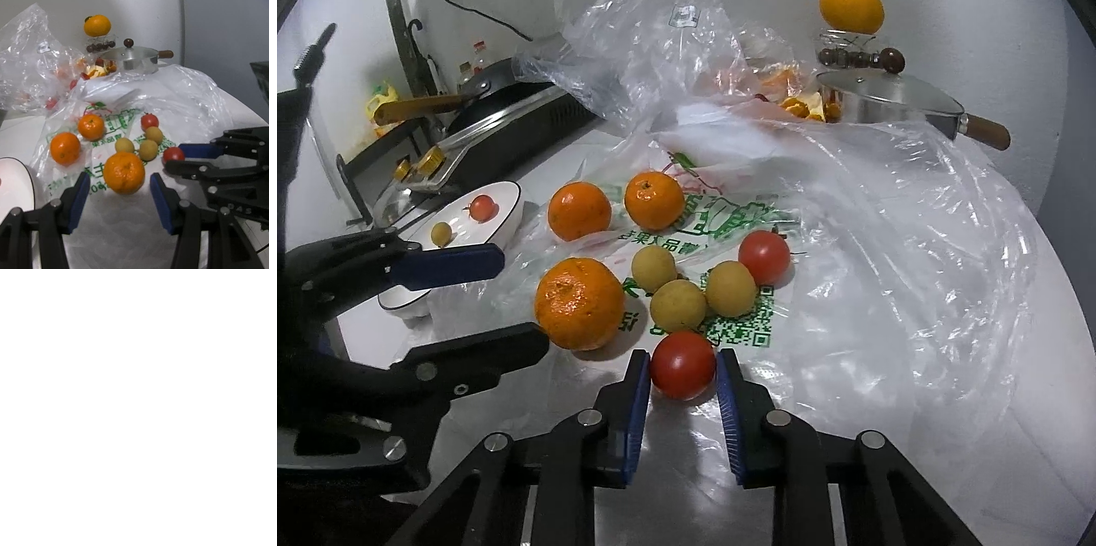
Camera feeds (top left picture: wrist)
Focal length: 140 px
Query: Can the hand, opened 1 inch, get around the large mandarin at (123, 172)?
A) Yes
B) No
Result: B)
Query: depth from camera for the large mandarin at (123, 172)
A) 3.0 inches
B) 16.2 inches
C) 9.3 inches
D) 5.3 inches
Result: D)
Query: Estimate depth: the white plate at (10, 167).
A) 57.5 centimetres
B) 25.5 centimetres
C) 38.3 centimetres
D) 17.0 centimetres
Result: D)
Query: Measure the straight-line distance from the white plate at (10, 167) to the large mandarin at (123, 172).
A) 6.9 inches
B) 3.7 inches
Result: A)
